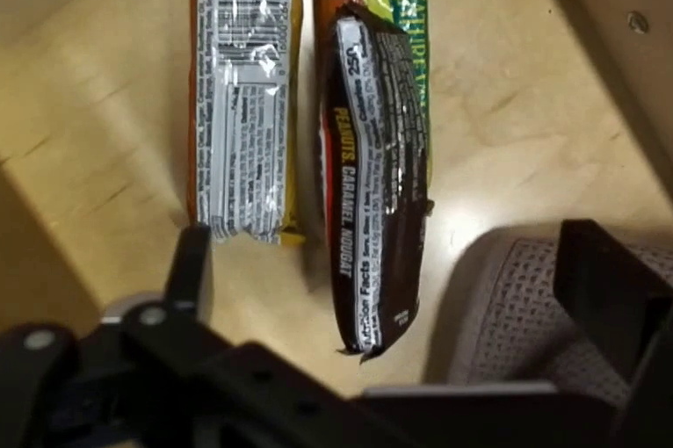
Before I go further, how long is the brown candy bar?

Approx. 0.118 metres.

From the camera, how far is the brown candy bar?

Approx. 0.211 metres.

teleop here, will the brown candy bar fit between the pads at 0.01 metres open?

Nope.

